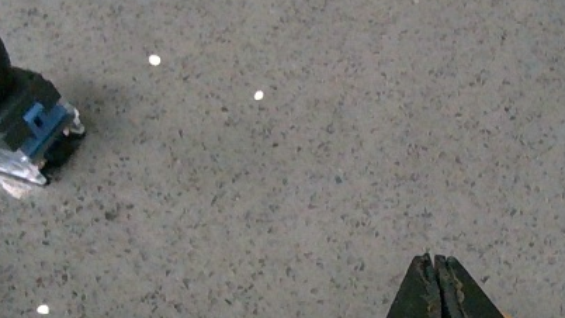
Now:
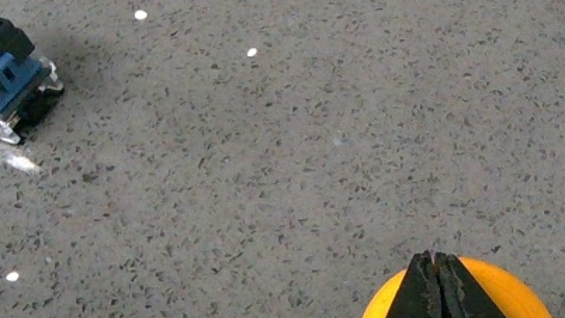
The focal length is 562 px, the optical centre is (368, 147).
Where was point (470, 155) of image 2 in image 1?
[461, 191]
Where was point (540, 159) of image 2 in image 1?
[525, 194]
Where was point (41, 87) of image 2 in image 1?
[65, 132]
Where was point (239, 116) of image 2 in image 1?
[248, 156]
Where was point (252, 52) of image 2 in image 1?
[259, 95]
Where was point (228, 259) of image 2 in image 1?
[240, 291]
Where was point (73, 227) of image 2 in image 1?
[97, 262]
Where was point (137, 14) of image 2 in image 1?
[151, 59]
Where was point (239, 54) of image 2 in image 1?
[247, 97]
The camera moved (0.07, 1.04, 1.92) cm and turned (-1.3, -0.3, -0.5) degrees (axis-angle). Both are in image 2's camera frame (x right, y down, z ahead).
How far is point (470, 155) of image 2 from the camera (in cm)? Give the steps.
Same point in image 1: (461, 191)
Lens distortion: small
Corrected for the turn = (461, 191) rotated by (1.3, 0.3, 0.5) degrees = (464, 179)
Disparity in y = 179 - 155 = 24 px
Pixels from centre = 179 - 147 = 32 px
Depth = (focal length * move down - pixels from centre * move ahead) / disparity = (562 * 1.04 - 32 * 1.92) / 24 = (584.48 - 61.44) / 24 = 523.04 / 24 = 21.8 cm
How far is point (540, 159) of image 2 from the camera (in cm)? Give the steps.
Same point in image 1: (525, 194)
Lens distortion: small
Corrected for the turn = (525, 194) rotated by (1.3, 0.3, 0.5) degrees = (528, 183)
Disparity in y = 183 - 159 = 24 px
Pixels from centre = 183 - 147 = 36 px
Depth = (focal length * move down - pixels from centre * move ahead) / disparity = (562 * 1.04 - 36 * 1.92) / 24 = (584.48 - 69.12) / 24 = 515.36 / 24 = 21.5 cm
